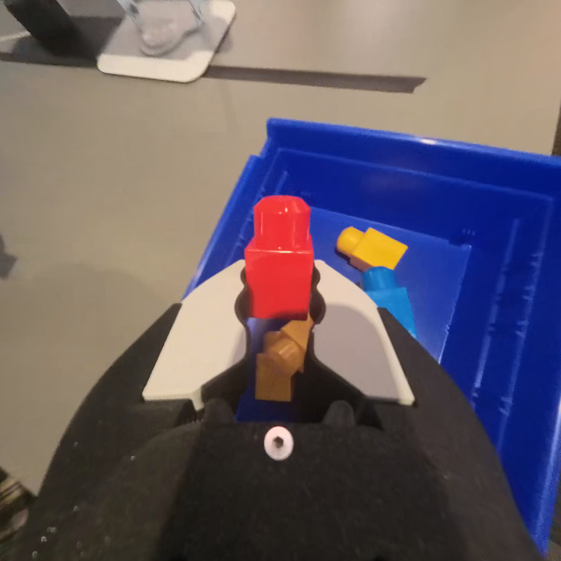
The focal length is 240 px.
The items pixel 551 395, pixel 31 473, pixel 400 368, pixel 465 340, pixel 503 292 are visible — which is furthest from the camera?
pixel 31 473

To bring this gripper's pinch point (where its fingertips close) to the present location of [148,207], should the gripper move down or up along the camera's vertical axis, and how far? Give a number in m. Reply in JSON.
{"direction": "up", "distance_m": 0.091}

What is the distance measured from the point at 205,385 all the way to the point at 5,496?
0.443 m

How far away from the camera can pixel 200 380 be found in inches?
2.56

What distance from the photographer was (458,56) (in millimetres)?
282

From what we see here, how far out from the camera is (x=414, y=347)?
0.251ft

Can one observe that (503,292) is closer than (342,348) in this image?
No

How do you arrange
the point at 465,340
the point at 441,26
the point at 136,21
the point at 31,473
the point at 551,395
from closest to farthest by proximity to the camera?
the point at 551,395 → the point at 465,340 → the point at 31,473 → the point at 441,26 → the point at 136,21

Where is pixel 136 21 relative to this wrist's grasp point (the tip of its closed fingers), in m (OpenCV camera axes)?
(-0.252, -0.443, 0.268)

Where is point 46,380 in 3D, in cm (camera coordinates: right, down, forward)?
(-29.0, 12.3, 29.1)

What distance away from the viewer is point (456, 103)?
0.269 m

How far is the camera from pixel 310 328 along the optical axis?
0.210 meters

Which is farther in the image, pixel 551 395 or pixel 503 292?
pixel 503 292

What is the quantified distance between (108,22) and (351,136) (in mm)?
608

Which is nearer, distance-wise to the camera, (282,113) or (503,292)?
(503,292)

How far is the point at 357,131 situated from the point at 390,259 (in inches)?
4.19

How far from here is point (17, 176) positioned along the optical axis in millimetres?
395

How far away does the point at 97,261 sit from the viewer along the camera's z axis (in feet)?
1.049

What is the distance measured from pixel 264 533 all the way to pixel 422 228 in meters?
0.258

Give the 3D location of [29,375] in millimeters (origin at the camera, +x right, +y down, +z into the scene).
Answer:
(-317, 120, 298)

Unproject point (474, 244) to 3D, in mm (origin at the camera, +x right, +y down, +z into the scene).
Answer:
(182, -34, 221)

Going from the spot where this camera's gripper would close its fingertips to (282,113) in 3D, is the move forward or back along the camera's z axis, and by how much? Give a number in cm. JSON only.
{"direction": "forward", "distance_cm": 17.2}

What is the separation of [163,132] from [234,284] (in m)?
0.367

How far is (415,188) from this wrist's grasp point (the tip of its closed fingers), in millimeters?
137

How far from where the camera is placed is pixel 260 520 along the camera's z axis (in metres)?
0.040

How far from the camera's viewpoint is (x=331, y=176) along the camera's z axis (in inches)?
8.50

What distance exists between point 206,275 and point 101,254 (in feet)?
0.794
